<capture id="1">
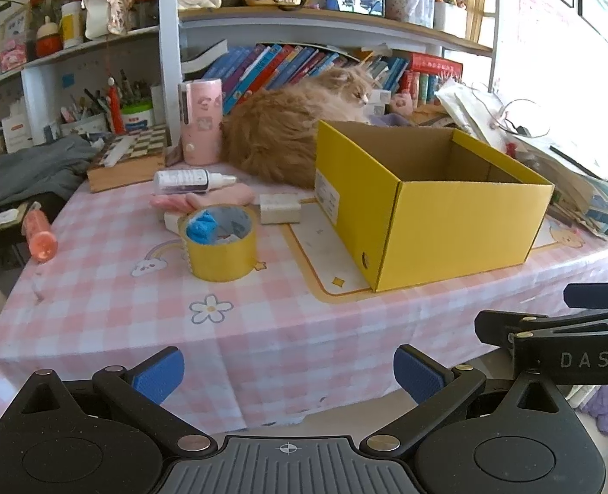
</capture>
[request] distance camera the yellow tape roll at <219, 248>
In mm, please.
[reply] 302 millimeters
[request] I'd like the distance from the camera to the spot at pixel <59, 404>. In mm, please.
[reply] 58 millimeters
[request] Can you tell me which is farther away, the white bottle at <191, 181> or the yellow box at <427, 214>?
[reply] the white bottle
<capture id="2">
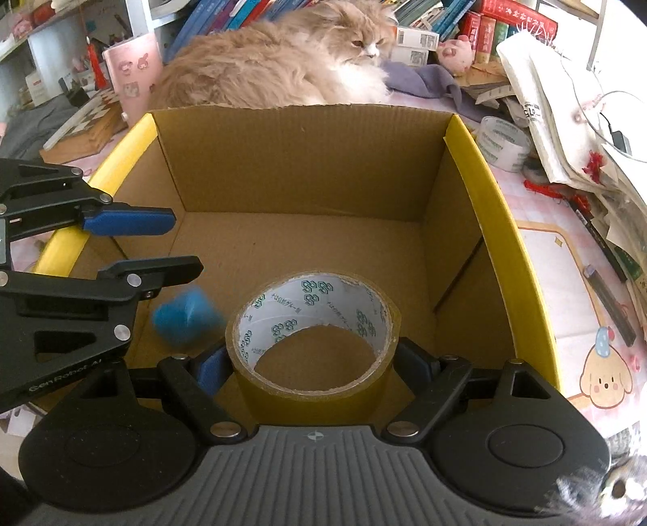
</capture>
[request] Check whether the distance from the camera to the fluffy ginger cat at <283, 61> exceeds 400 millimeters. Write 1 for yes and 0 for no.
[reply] 0
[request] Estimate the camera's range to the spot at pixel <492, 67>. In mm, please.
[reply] 424 millimeters
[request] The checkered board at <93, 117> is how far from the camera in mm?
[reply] 385 millimeters
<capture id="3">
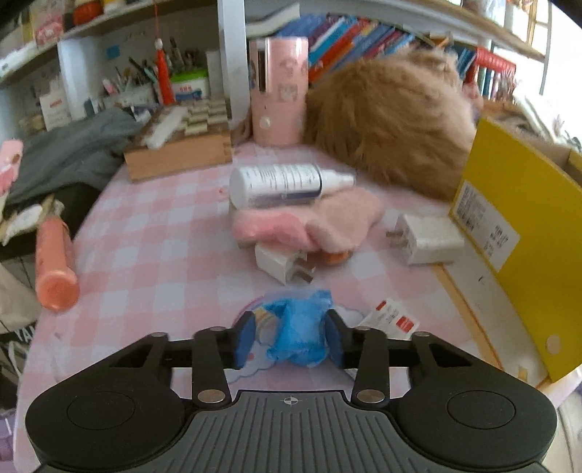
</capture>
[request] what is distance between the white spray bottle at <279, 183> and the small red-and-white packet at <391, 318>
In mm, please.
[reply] 127 millimeters
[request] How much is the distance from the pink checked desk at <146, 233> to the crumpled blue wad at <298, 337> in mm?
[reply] 202 millimeters
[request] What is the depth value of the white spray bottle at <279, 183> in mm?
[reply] 205 millimeters
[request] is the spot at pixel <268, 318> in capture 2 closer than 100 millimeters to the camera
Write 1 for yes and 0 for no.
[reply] 0
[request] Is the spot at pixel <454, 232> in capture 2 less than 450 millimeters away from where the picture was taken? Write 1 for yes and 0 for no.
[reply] 1
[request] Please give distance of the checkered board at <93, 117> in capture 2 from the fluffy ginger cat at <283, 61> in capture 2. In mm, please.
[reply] 379 millimeters
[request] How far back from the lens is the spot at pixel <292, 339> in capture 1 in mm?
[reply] 285 millimeters
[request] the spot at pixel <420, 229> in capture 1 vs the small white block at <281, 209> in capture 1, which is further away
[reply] the small white block at <281, 209> in capture 1
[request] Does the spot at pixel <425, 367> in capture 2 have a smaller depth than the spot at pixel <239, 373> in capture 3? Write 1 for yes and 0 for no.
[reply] 1
